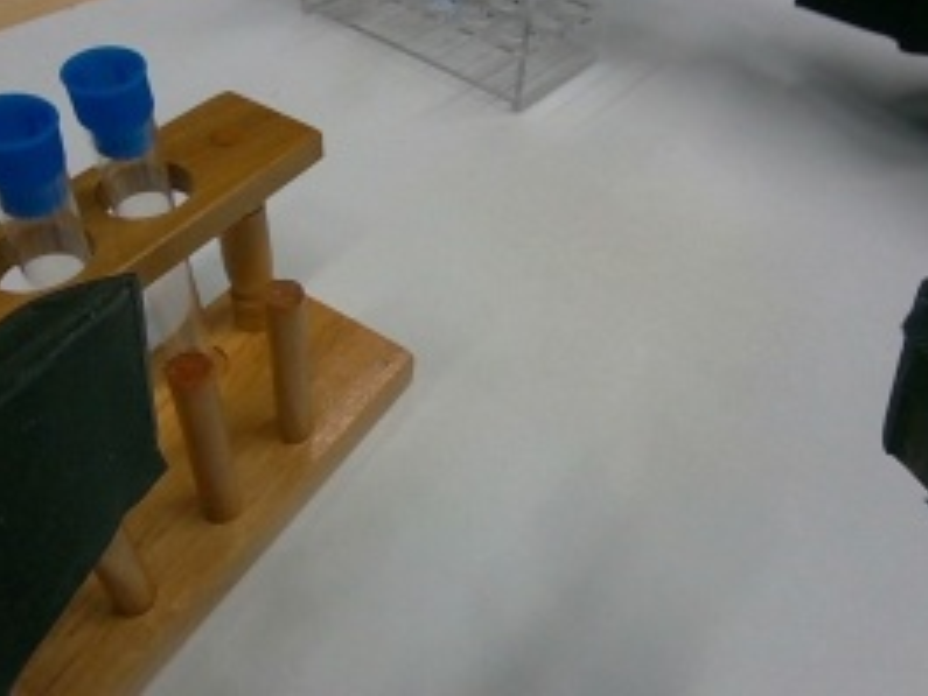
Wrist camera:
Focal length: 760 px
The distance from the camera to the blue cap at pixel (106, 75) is 16 cm.
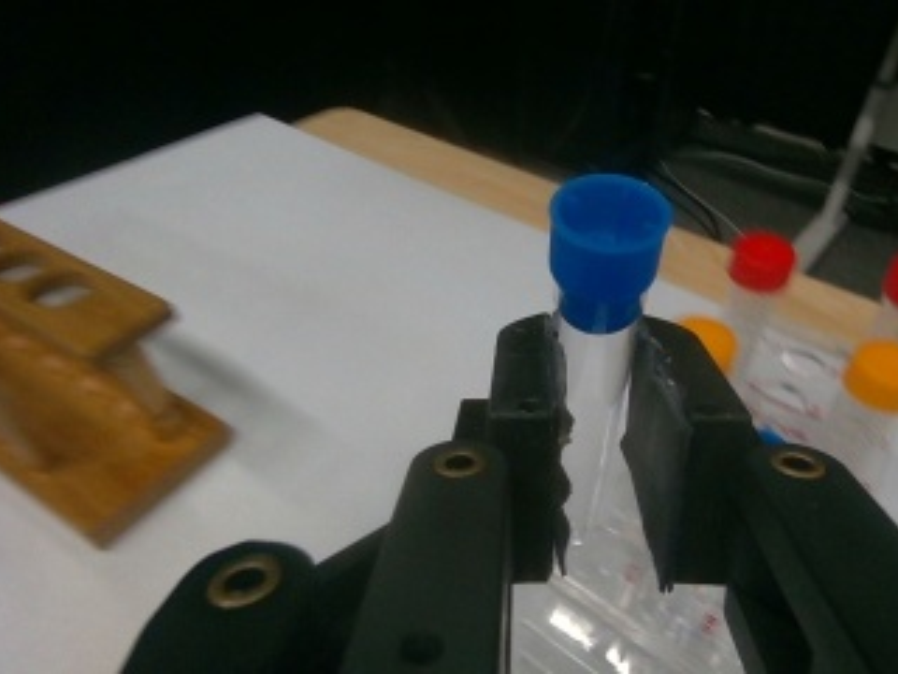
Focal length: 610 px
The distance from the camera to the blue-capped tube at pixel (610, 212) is 7 cm.
